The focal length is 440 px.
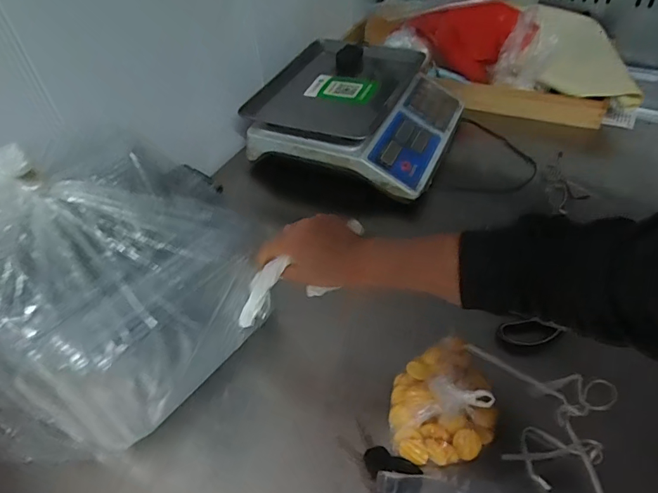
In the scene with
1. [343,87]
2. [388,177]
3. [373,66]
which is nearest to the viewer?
[388,177]

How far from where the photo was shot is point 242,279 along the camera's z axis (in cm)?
46.5

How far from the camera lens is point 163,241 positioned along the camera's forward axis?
409 mm

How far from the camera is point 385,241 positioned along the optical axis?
16.72 inches

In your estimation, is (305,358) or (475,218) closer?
(305,358)

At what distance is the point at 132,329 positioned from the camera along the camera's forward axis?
369mm

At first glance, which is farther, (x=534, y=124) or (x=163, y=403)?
(x=534, y=124)

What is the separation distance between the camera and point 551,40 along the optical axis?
85.6 cm

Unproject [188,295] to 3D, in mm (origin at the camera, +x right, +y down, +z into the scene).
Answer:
(-130, 45, 407)

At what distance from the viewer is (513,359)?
535 millimetres

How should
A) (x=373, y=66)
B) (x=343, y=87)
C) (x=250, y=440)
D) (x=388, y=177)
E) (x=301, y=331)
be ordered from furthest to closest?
1. (x=373, y=66)
2. (x=343, y=87)
3. (x=388, y=177)
4. (x=301, y=331)
5. (x=250, y=440)

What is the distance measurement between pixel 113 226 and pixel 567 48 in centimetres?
90.4

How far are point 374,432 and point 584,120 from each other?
2.318 ft

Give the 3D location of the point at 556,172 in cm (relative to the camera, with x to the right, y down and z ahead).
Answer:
(40.2, -13.0, 77.7)

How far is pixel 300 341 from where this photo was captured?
0.586m

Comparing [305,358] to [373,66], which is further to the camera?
[373,66]

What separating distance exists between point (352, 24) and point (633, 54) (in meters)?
0.654

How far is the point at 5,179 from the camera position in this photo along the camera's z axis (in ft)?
1.169

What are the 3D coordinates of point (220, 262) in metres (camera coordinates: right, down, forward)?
(-0.106, 0.016, 0.432)

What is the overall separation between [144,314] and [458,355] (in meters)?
0.339

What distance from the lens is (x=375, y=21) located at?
1.056 m

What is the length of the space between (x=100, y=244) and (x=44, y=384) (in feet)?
0.403

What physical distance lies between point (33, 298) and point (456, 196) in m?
0.607
